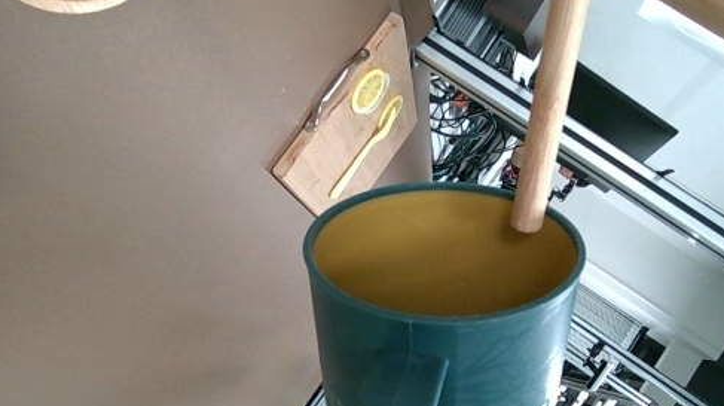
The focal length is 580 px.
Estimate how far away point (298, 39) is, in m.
0.53
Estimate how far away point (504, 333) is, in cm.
14.0
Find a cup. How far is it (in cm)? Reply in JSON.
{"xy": [406, 375], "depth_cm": 13.6}
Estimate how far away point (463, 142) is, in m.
1.40
